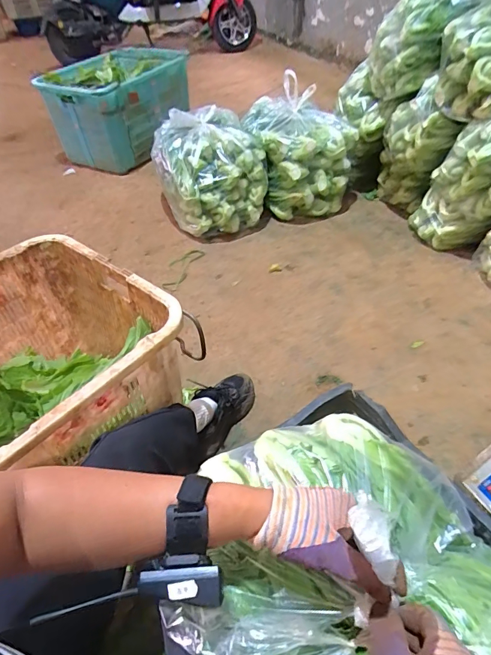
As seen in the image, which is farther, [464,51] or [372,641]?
[464,51]

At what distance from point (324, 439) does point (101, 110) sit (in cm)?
179.6

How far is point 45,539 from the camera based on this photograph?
304 millimetres

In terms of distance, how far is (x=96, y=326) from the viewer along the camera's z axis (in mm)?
1090

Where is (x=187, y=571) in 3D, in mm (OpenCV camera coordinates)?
(-49, 205, 322)

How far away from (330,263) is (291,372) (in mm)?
515

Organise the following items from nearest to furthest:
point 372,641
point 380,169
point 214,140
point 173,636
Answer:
1. point 372,641
2. point 173,636
3. point 214,140
4. point 380,169

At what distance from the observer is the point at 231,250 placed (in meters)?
1.522

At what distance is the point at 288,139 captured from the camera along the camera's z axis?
59.10 inches

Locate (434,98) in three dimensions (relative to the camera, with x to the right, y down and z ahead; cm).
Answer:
(56.1, -67.4, 129.7)

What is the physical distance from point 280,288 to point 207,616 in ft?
3.437

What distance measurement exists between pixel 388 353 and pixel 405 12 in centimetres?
103.3

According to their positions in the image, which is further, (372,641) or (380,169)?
(380,169)

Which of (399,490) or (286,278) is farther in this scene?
(286,278)

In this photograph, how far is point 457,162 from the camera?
50.61 inches

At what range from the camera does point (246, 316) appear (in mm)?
1237

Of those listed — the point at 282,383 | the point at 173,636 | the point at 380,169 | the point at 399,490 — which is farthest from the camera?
the point at 380,169

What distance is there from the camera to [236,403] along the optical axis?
0.947m

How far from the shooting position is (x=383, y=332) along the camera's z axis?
1.156 metres

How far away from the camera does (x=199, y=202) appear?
149.8 centimetres

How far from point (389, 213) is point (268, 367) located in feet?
3.050

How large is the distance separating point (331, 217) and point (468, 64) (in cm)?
59.1

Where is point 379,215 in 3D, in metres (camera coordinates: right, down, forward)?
(0.508, -0.419, 1.616)
